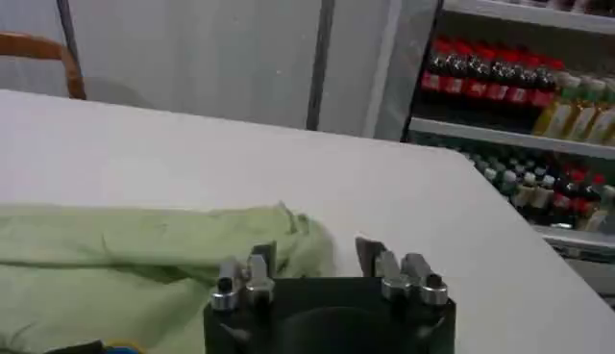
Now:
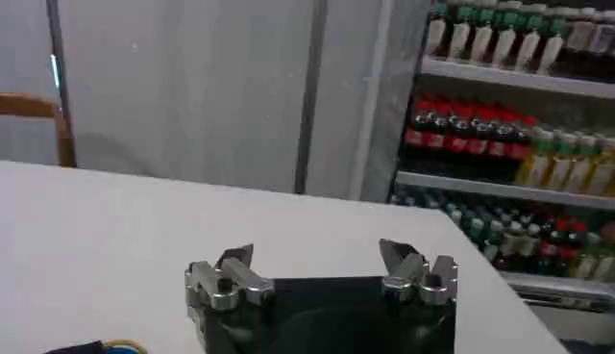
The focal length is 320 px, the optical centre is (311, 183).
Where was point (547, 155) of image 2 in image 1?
[571, 102]
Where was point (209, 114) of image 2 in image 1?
[218, 60]
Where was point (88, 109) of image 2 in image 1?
[96, 53]
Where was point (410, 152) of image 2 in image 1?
[426, 97]
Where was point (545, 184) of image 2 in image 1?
[565, 133]
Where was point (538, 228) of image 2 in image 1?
[553, 180]
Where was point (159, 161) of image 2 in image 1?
[170, 108]
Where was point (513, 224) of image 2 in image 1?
[528, 175]
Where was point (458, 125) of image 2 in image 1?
[479, 69]
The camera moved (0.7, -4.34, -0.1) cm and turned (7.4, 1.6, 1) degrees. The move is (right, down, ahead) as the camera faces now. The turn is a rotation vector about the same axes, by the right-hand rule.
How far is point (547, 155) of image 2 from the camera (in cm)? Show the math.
Same point in image 1: (571, 102)
Lens distortion: small
Without the rotation = (571, 102) rotated by (-7.4, -1.6, -1) degrees = (549, 142)
Shift in y = 142 - 155 = -13 px
Pixels from centre = 142 - 183 = -41 px
Depth = (focal length * move down - pixels from centre * move ahead) / shift = (320 * (-4.34) - (-41) * (-0.1)) / (-13) = (-1388.8 - 4.1) / (-13) = -1392.9 / (-13) = 107.1 cm
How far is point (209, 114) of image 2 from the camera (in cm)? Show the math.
Same point in image 1: (218, 60)
Lens distortion: small
Without the rotation = (218, 60) rotated by (-7.4, -1.6, -1) degrees = (210, 106)
Shift in y = 106 - 114 = -8 px, too small to triangulate
Estimated depth: about 164.2 cm
